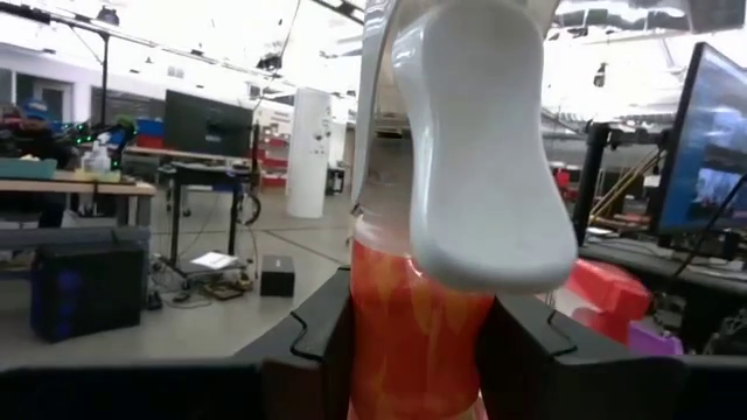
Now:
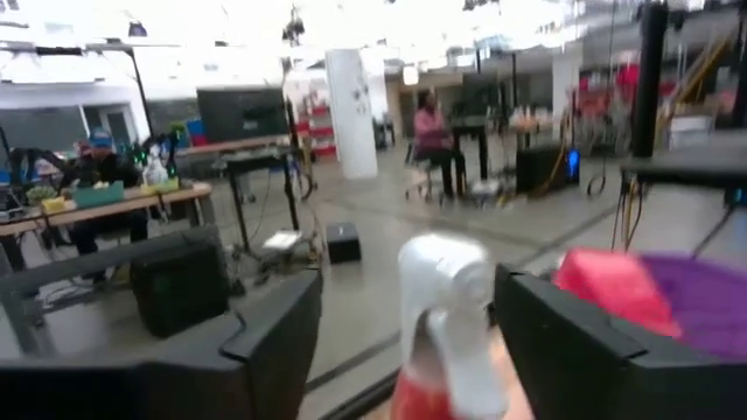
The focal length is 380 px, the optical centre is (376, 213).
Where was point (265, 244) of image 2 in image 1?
[194, 261]
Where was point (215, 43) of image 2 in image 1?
[191, 51]
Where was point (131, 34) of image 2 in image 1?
[100, 18]
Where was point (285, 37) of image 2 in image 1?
[260, 65]
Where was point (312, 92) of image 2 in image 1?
[273, 123]
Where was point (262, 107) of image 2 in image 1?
[228, 124]
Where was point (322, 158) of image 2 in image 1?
[269, 189]
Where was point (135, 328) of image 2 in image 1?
[20, 326]
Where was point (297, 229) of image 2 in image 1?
[231, 253]
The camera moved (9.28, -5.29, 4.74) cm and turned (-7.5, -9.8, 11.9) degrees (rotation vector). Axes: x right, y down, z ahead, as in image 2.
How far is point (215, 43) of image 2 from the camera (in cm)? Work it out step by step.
Same point in image 1: (191, 51)
Lens distortion: small
Without the rotation = (191, 51) rotated by (7.5, 9.8, -11.9) degrees = (224, 39)
Parallax in x = 224 - 215 = 9 px, too small to triangulate
Depth by eye: about 498.2 cm
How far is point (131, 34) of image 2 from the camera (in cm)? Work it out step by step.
Same point in image 1: (100, 18)
Lens distortion: small
Without the rotation = (100, 18) rotated by (7.5, 9.8, -11.9) degrees = (139, 31)
Parallax in x = 139 - 131 = 8 px, too small to triangulate
Depth by eye: about 447.1 cm
